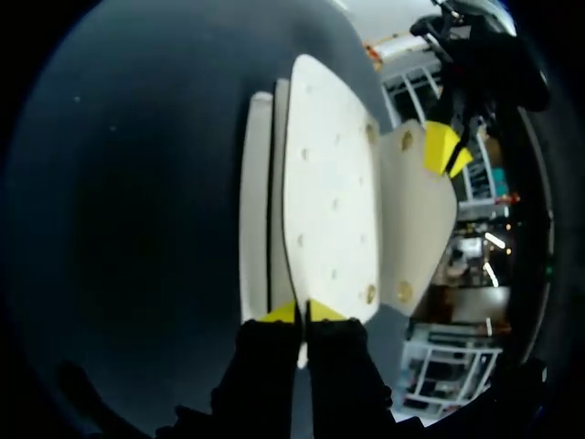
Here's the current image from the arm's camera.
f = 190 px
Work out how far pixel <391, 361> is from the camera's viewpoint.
343 millimetres
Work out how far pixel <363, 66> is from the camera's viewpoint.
375 millimetres
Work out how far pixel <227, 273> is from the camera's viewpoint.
125 millimetres
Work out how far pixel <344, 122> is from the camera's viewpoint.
143 millimetres
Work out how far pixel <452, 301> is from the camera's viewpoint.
3524 millimetres
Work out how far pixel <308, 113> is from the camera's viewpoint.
112 millimetres
